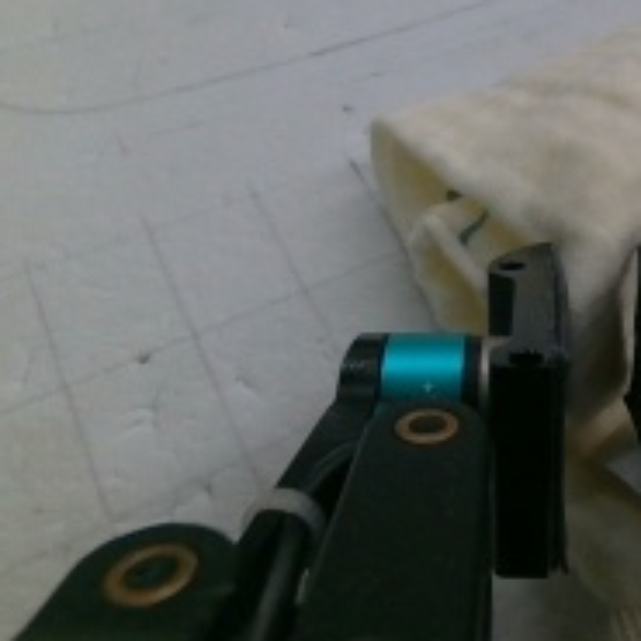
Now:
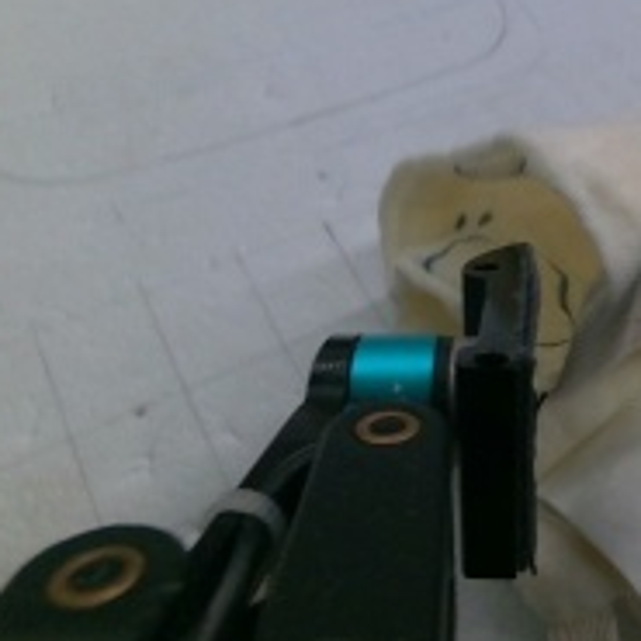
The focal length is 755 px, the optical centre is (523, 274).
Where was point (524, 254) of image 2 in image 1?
moved
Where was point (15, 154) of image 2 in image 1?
[12, 82]
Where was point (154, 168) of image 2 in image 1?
[163, 98]
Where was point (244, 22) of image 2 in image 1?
out of view
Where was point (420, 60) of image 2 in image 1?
out of view
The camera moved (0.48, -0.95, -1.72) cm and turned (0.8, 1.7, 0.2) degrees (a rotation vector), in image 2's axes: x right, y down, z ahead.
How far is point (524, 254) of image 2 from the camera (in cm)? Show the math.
In image 1: it moved, so can't triangulate
Depth by eye ≈ 9.4 cm
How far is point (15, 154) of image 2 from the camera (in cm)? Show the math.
In image 1: (12, 82)
Lens distortion: small
Corrected for the turn = (12, 82) rotated by (-0.8, -1.7, -0.2) degrees = (-20, 91)
Disparity in y = 91 − 154 = -63 px
Pixels from centre = 91 − 274 = -183 px
Depth = (focal length × move down − pixels from centre × move ahead) / disparity = (755 × (-0.95) − (-183) × (-1.72)) / (-63) = (-717.25 − 314.76) / (-63) = -1032.01 / (-63) = 16.4 cm
